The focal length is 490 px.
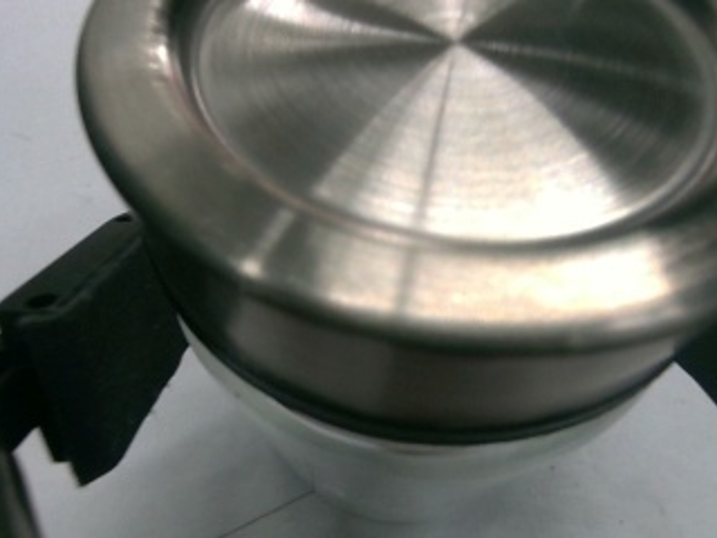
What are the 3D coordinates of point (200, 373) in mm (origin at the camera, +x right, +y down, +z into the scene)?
(-44, 29, 139)

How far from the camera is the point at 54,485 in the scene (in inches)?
4.94

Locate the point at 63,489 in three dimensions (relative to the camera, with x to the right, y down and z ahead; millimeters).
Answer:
(-73, 55, 125)

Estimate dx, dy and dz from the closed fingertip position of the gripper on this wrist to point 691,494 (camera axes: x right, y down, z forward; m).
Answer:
(0.073, 0.062, 0.011)

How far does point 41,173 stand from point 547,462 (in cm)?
18.8

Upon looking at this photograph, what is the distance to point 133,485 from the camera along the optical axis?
0.125 m

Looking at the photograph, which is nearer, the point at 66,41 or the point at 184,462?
the point at 184,462

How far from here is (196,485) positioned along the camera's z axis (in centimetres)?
12.4

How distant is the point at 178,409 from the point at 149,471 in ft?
0.054

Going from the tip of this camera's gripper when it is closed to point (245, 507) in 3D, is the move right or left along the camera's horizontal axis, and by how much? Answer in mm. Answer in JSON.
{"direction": "left", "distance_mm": 39}

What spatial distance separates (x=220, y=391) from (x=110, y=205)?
3.13 inches

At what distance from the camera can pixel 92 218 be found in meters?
0.168

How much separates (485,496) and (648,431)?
0.161 ft

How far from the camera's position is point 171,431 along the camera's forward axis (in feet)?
0.431

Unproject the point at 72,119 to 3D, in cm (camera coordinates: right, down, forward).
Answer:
(-10.8, -5.7, 19.1)

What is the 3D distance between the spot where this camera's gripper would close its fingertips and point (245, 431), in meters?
0.067

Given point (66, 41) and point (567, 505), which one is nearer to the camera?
point (567, 505)

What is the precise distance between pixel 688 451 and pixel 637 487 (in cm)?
1.9

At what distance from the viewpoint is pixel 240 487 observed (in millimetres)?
124

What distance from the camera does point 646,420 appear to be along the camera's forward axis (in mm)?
128

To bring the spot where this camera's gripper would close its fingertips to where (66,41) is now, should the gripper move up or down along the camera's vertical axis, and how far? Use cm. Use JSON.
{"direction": "up", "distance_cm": 9.3}

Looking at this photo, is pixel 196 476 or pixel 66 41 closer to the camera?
pixel 196 476

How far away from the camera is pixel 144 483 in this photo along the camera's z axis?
125 millimetres

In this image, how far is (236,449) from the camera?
129 millimetres
